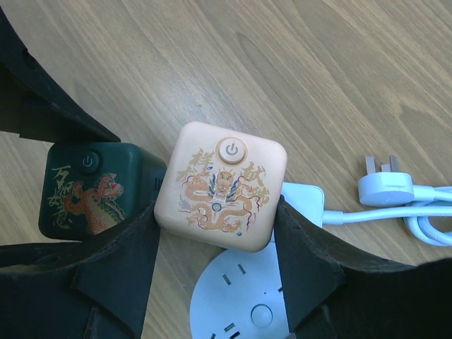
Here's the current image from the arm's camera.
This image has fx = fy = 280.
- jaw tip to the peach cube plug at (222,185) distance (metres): 0.022
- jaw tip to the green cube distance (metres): 0.071
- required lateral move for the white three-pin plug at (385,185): right
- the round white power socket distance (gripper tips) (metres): 0.088
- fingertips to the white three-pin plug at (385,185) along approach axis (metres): 0.038
